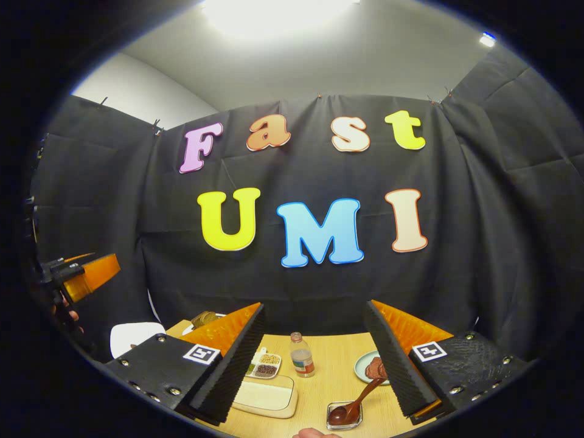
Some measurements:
what is distance of the pale green plate at (362, 365) to the camera
(in centimetres) 42.0 cm.
camera to the spot at pixel (260, 209) distance pls
(in centimetres) 85.0 cm.
Is the camera more than 60 cm away from the spot at pixel (259, 144)? Write 1 for yes and 0 for no. 1
What's the additional depth of the spot at pixel (371, 263) compared with the spot at pixel (309, 360)? (in centimetres) 32.6 cm.
Tell me how far into the scene the spot at pixel (400, 140) sits, measured from the camera. (in centimetres) 79.8 cm.
What's the distance to the spot at pixel (344, 140) from the camera position? (in centimetres) 84.2 cm.
